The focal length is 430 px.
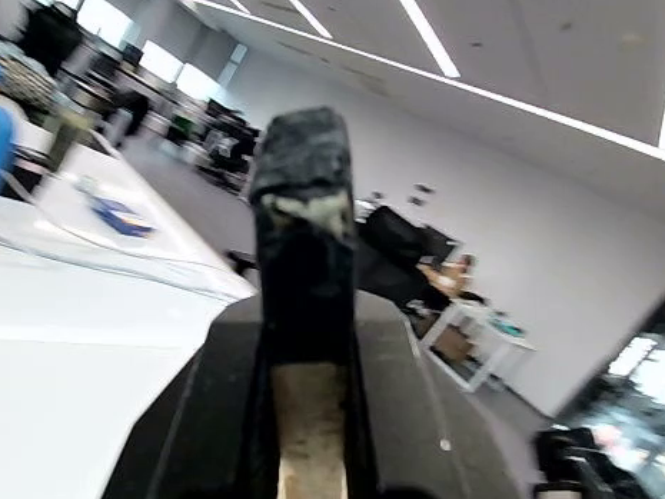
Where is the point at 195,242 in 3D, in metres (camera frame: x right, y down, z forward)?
(-0.306, -0.015, 0.944)

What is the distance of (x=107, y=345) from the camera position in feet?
1.504

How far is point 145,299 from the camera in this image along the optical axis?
59.6 centimetres

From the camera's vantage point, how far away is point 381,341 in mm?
70

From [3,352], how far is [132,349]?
0.417ft

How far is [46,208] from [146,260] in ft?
0.601

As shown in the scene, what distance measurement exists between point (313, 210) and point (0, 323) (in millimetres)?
473

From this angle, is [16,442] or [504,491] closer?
[504,491]

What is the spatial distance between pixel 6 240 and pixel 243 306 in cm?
61.6

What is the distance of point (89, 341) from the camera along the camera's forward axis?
0.447 meters

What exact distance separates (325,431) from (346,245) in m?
0.036

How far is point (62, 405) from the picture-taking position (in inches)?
13.82

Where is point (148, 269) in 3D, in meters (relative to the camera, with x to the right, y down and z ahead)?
(-0.303, 0.033, 0.691)

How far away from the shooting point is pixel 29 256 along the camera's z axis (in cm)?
53.7

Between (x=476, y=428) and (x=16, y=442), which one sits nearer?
(x=476, y=428)

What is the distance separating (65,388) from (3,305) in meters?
0.135

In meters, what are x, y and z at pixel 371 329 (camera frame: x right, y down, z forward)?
(0.006, 0.013, 0.072)

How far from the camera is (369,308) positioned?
8.0 centimetres

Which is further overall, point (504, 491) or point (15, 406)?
point (15, 406)

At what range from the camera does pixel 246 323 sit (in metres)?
0.074

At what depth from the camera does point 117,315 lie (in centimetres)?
52.4
